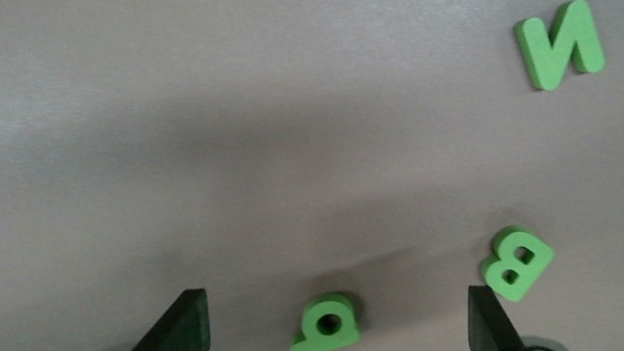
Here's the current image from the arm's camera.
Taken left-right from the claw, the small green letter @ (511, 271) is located 0.078 m to the right.
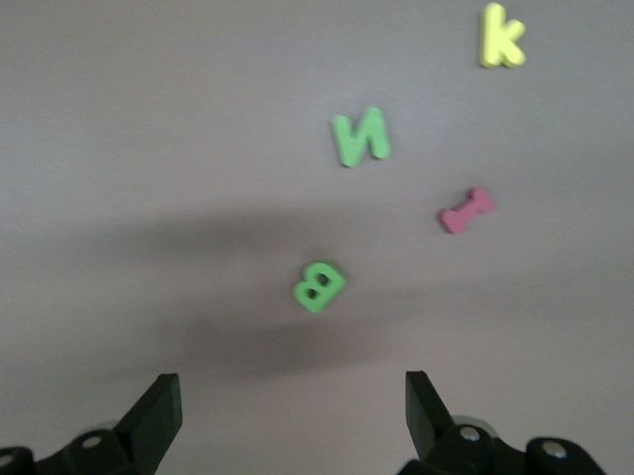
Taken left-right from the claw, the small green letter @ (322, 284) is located 0.014 m to the right.
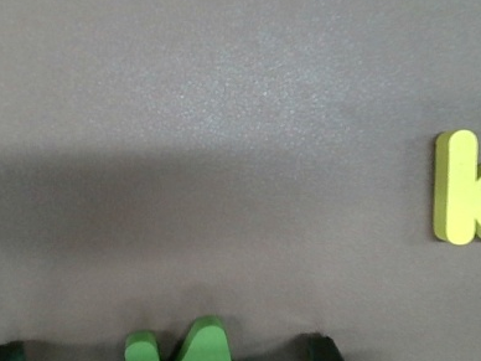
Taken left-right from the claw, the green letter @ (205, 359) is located 0.013 m to the right.
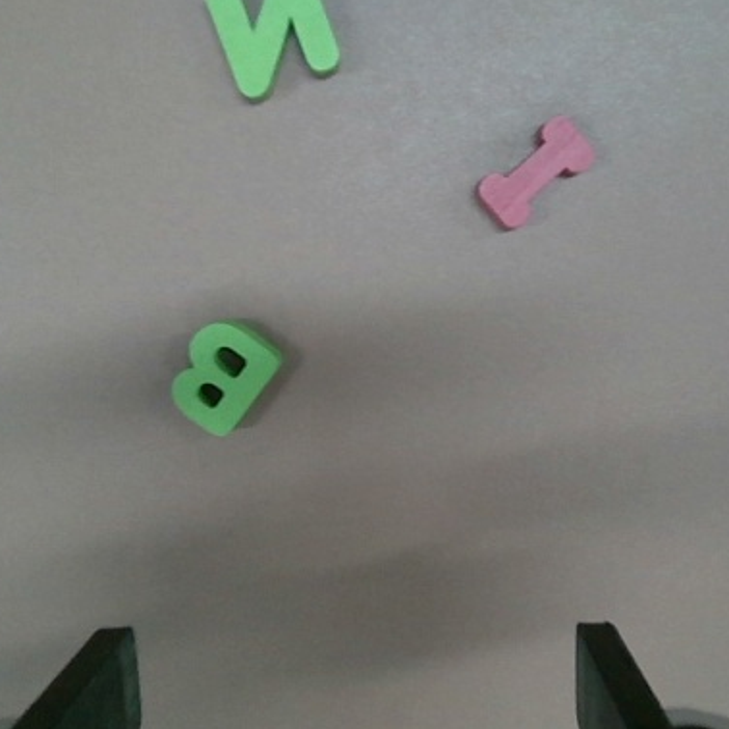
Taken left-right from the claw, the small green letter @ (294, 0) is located 0.019 m to the left.
